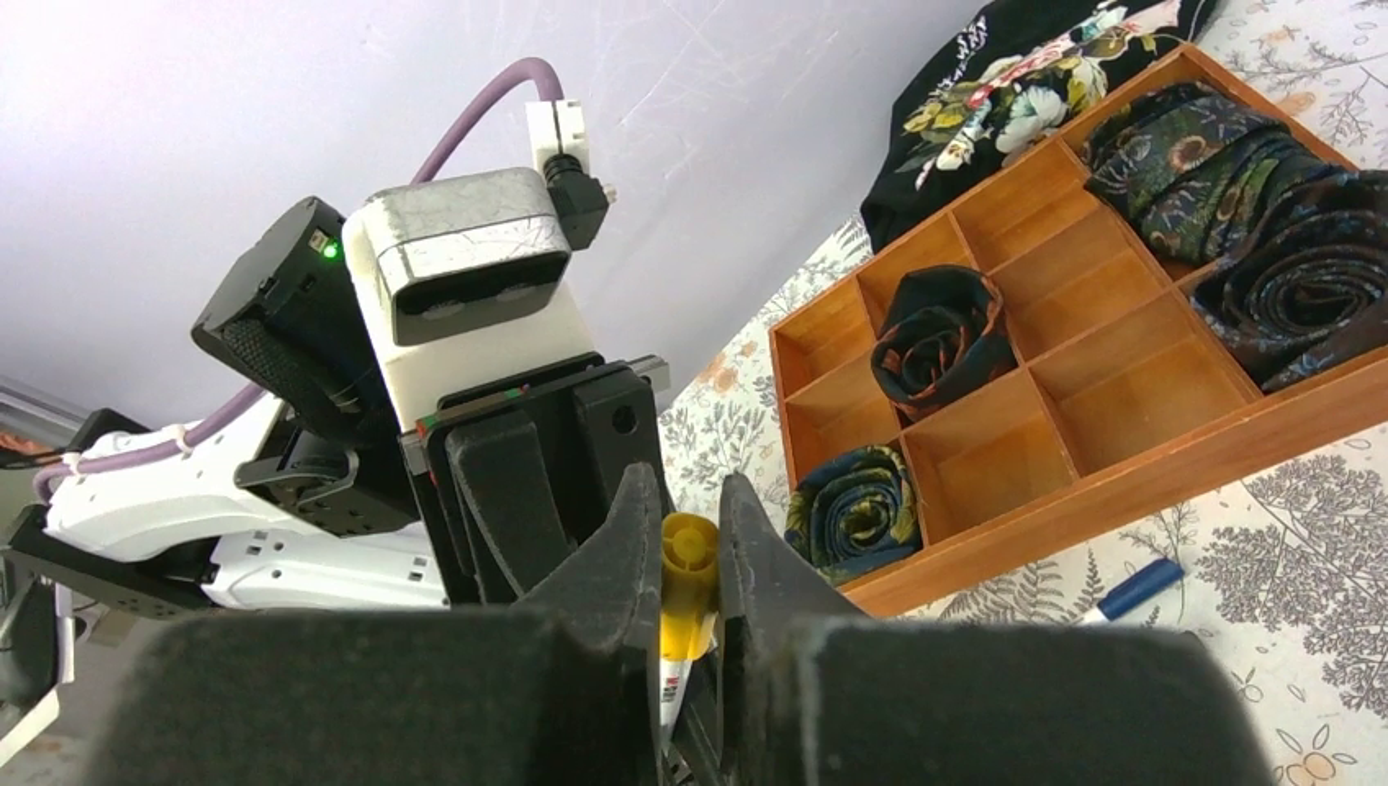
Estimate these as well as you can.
[request] Before I do anything, I need to know how wide the black floral cloth at (x=941, y=351) is. Tell me briefly.
[reply] The black floral cloth at (x=941, y=351): about 8.9 centimeters.
[request] Measure the straight-line distance from the wooden tray at (x=1130, y=421) to the black floral cloth at (x=941, y=351). Tell me briefly.
[reply] approx 11.4 centimeters
[request] I'd like to know which is nearer the camera: the yellow cap at (x=686, y=531) or the wooden tray at (x=1130, y=421). Answer in a sentence.
[reply] I'd say the yellow cap.
[request] What depth does the camera see the black floral cloth at (x=941, y=351) at? Tell me briefly.
[reply] Close to 45.6 centimeters.
